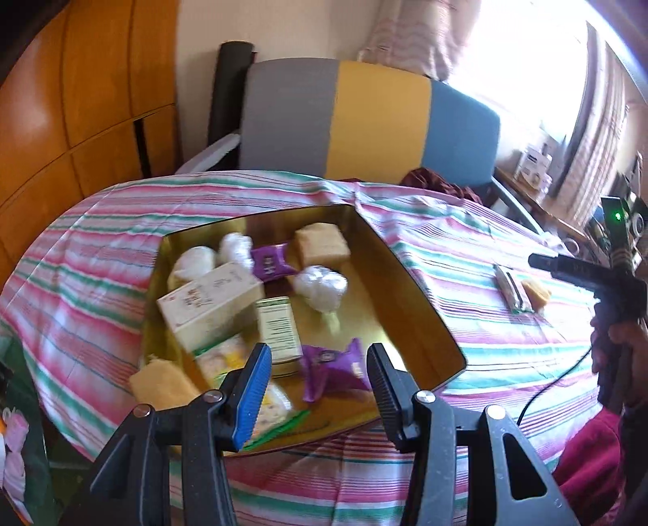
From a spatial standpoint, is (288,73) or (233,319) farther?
(288,73)

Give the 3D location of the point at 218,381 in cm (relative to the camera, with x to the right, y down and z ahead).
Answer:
(-8.3, 8.3, 18.4)

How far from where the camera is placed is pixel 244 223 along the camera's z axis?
1.049 feet

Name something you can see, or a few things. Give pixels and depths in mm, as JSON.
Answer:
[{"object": "tan cake", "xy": [322, 242], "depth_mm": 307}, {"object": "gold tray", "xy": [365, 315], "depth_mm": 281}, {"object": "green box", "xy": [278, 327], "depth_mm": 218}, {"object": "chair", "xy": [381, 121], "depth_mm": 795}, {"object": "white box", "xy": [211, 299], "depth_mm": 213}, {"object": "yellow sponge", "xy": [162, 384], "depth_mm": 131}]

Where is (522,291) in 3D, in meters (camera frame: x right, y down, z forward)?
(0.351, 0.016, 0.321)

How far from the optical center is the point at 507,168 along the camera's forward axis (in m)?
1.05

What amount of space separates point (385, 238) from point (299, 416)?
1.014 feet

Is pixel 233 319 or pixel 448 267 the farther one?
pixel 448 267

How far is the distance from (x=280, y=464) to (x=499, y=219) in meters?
0.68

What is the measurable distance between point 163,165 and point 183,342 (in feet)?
4.08

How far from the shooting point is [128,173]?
0.78 metres

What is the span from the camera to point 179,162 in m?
1.15

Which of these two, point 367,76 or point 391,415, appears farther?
point 367,76

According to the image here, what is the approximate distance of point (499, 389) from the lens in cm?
21.6

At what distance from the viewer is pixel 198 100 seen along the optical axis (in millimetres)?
958

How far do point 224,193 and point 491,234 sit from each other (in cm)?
59.4

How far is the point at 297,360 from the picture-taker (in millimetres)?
201

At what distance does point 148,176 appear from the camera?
92.1 centimetres
